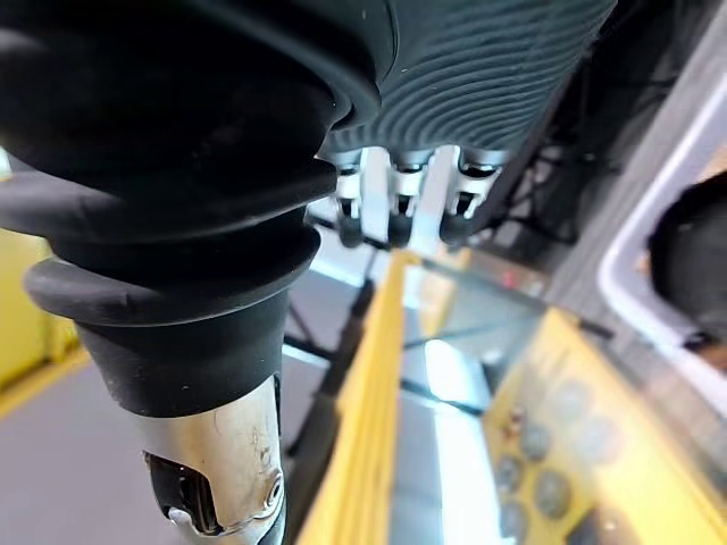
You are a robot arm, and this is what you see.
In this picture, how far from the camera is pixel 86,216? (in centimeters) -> around 4.4cm
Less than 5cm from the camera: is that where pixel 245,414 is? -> no
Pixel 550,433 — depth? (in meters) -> around 0.749m
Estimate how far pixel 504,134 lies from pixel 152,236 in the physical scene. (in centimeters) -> around 7.9cm
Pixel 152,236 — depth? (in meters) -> around 0.046m
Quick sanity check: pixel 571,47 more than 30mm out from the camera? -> yes
